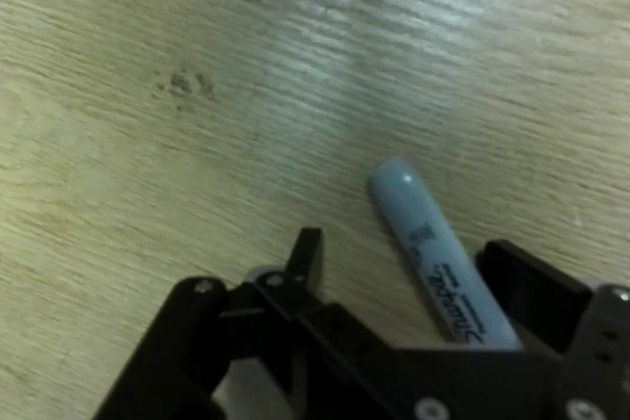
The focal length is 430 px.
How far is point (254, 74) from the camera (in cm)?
16.6
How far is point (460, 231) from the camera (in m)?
0.16
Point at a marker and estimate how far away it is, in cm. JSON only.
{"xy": [445, 256], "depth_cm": 14.6}
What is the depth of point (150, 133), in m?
0.17
